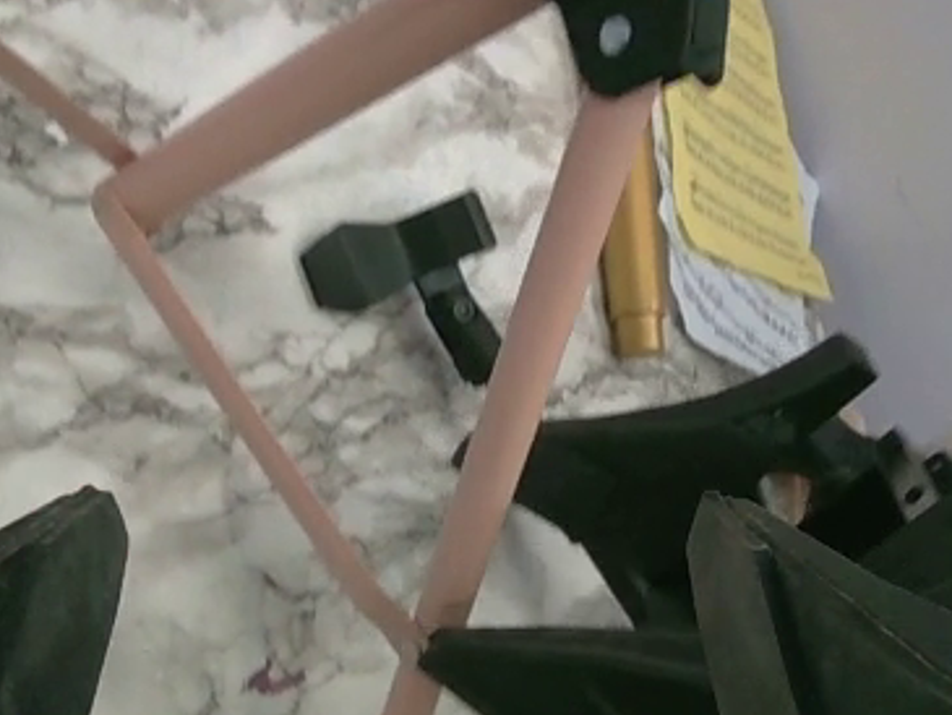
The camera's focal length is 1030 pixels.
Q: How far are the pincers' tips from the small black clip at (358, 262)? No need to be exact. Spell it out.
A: Twenty-seven centimetres.
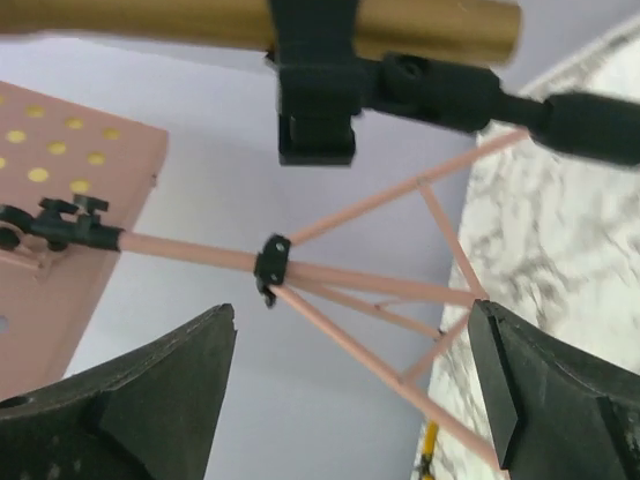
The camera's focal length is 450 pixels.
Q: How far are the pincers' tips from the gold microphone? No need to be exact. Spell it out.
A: Ten centimetres.
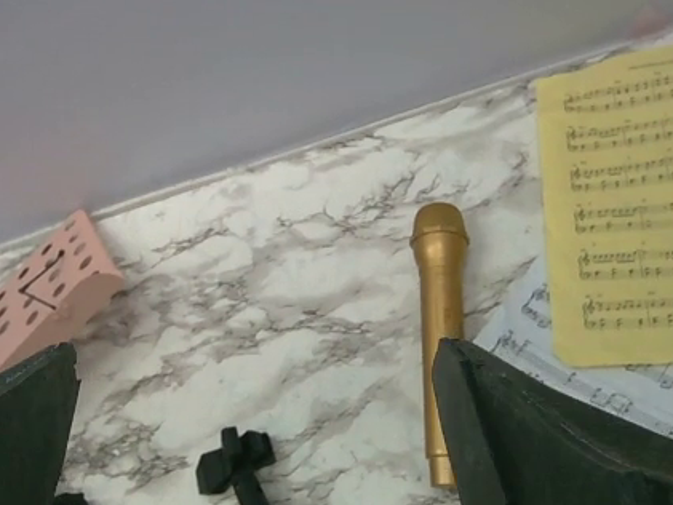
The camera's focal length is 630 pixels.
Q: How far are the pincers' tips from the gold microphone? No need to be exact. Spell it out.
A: Forty centimetres.
